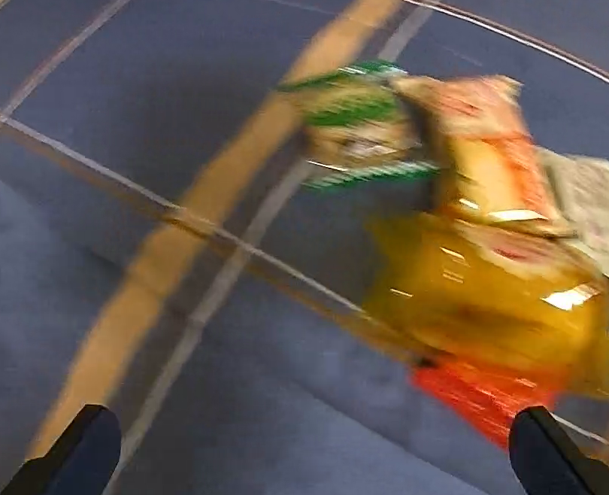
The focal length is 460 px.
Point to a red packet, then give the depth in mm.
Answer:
[480, 396], 166 mm

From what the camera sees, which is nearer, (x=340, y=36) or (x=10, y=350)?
(x=10, y=350)

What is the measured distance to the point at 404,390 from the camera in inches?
6.98

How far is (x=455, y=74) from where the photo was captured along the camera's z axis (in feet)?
0.833

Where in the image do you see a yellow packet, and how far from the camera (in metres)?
(486, 309), 0.139 metres

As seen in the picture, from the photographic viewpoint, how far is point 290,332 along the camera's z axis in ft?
0.630

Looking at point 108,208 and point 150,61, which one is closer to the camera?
point 108,208

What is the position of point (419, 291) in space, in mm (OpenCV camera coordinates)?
(37, 14, 144)

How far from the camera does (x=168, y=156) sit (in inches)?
9.52

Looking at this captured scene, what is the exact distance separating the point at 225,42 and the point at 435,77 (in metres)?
0.138

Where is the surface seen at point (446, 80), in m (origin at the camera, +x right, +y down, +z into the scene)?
(0.083, -0.100, 0.252)

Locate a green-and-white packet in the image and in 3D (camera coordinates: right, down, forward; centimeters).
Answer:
(359, 122), at (2.7, -6.1, 21.8)

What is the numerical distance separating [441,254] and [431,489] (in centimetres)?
9.3

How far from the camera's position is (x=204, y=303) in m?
0.201

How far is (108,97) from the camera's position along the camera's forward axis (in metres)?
0.272

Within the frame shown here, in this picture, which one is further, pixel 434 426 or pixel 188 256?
pixel 188 256

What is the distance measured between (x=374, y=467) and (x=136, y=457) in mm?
100

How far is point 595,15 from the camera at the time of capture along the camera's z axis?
0.935 feet

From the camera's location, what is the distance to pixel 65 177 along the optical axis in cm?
24.4

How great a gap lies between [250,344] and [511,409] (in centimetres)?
11.1
